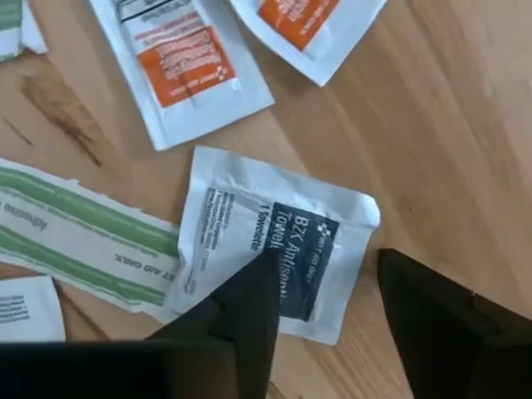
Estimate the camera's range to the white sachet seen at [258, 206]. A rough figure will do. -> Approximately 9 cm
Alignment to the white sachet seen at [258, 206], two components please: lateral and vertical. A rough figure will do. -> 2 cm to the left and 2 cm up
